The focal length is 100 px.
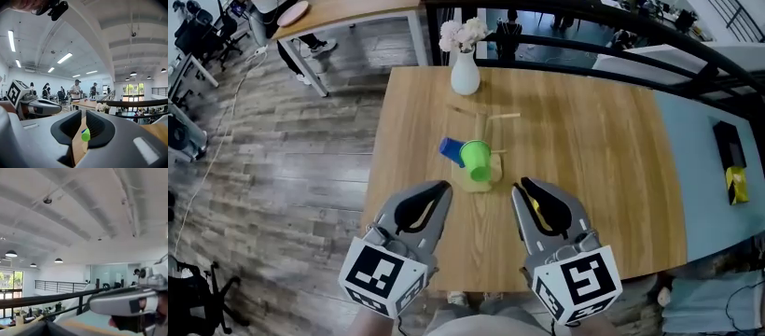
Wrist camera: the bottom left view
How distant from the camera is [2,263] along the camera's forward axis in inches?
204.27

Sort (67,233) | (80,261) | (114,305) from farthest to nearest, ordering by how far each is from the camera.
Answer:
1. (80,261)
2. (67,233)
3. (114,305)

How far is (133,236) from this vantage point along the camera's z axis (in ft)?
18.51

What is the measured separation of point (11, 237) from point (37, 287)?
12.315 feet

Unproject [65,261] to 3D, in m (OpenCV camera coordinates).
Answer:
(-1.153, 0.592, 6.726)

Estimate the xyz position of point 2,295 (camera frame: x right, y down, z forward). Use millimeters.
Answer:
(-4972, 2651, 4583)

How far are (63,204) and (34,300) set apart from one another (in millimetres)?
3477

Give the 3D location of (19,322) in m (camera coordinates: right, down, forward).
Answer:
(-0.151, 0.181, 0.183)

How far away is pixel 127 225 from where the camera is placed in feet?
16.67

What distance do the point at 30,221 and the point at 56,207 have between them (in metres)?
1.45

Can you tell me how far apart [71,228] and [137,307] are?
5.10 m

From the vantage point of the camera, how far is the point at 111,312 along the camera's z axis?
0.433 ft

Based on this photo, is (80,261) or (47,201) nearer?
(47,201)

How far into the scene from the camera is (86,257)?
21.232ft

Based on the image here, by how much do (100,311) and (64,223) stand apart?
4.72 m

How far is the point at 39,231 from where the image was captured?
16.027 ft

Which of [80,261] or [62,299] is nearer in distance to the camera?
[62,299]

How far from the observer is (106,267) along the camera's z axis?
705.8 centimetres

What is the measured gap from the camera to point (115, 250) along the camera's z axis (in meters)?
6.07

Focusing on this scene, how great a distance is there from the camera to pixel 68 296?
125.4 cm

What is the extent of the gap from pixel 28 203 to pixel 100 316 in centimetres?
372.4

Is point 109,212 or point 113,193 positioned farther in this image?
point 109,212

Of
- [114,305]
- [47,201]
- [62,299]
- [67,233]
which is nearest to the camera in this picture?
[114,305]
